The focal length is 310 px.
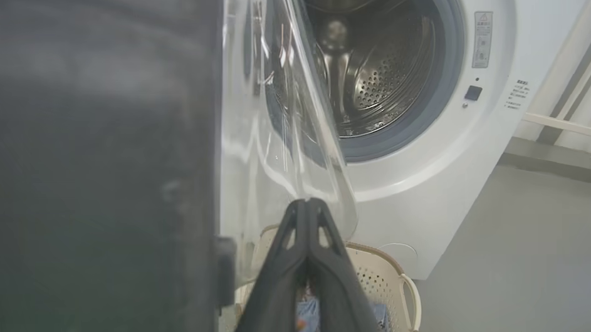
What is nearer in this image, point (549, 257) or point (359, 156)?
point (359, 156)

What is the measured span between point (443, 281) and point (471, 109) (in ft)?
1.463

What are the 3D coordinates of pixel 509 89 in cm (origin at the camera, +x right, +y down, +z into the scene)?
(32.6, -11.6, 44.5)

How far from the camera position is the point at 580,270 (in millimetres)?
811

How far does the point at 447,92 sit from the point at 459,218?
0.264 m

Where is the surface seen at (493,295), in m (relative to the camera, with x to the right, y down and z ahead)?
(0.464, 0.305, 0.709)

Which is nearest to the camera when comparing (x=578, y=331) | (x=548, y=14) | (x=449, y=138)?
(x=548, y=14)

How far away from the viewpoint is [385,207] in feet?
1.902

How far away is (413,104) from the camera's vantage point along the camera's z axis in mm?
500

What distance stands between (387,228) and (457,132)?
228mm

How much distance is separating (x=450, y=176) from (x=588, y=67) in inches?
44.05

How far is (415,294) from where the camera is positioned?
49.8 centimetres

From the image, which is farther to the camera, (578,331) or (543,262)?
(543,262)

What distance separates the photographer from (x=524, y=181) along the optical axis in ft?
3.971

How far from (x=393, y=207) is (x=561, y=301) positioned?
1.796ft

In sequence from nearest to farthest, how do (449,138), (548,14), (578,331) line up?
(548,14), (449,138), (578,331)

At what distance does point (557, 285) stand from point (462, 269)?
10.26 inches

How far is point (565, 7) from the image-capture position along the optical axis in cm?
37.6

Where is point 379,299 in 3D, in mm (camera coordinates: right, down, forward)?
(159, 252, 592)

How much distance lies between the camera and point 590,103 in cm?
117.6

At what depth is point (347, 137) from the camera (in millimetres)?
548

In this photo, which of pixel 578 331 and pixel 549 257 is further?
pixel 549 257

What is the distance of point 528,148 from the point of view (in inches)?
52.12
